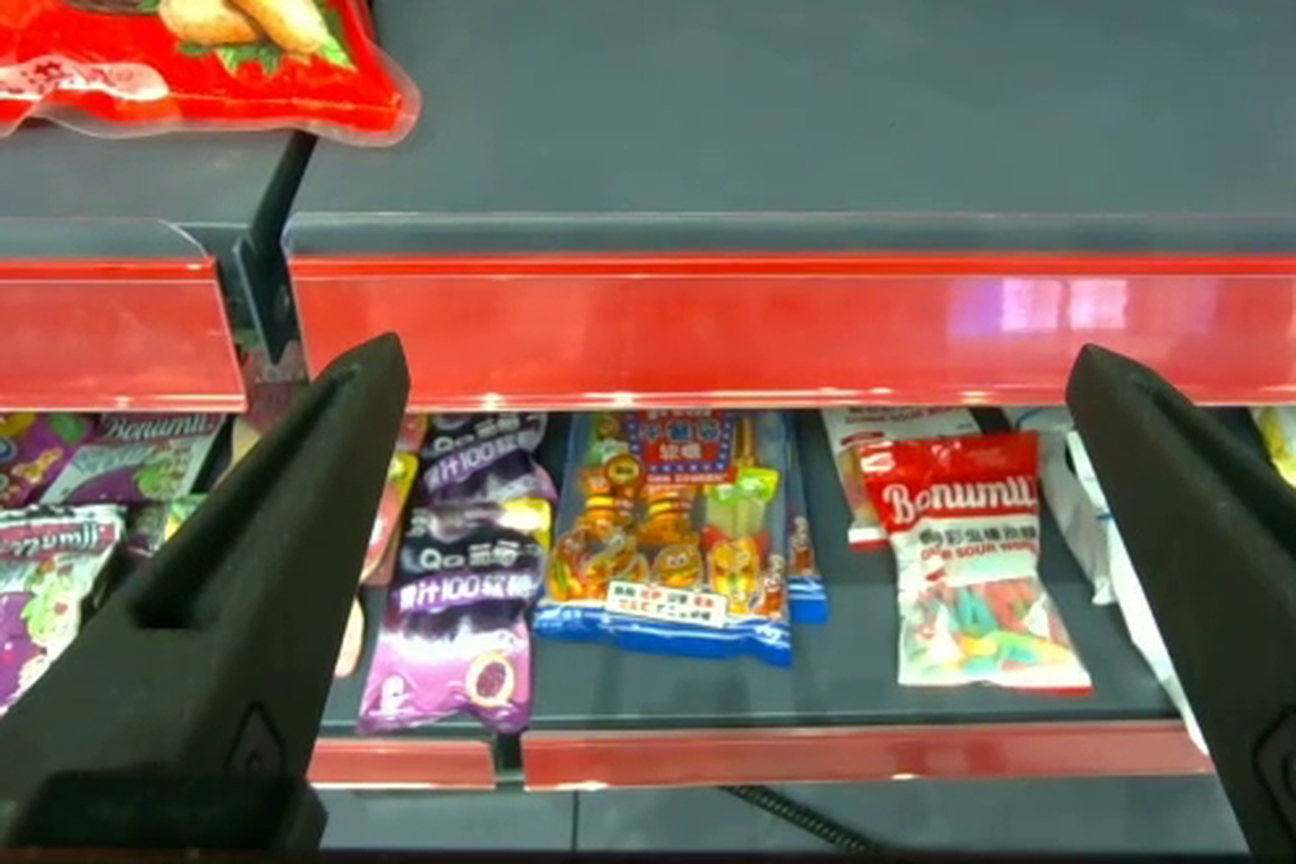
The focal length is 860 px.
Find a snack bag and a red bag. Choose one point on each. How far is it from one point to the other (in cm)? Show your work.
Snack bag: at (951, 485), depth ≈ 58.6 cm
Red bag: at (119, 27), depth ≈ 21.4 cm
Offset across the image ≈ 36.1 cm
Depth offset = 58.6 − 21.4 = 37.2 cm
Straight-line distance = √(offset across the image² + depth offset²) = √(36.1² + 37.2²) = 51.8 cm
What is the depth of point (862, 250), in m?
0.205
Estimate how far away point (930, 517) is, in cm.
57.4
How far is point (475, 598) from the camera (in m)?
0.548
